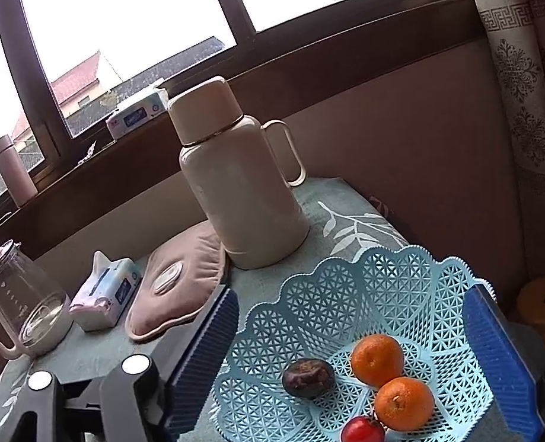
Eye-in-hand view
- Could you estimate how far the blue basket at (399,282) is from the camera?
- 29.8 cm
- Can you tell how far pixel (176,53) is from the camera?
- 75.8 cm
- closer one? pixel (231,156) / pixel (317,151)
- pixel (231,156)
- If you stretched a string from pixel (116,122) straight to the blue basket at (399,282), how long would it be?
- 60.3 cm
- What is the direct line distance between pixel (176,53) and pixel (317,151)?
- 40.3 cm
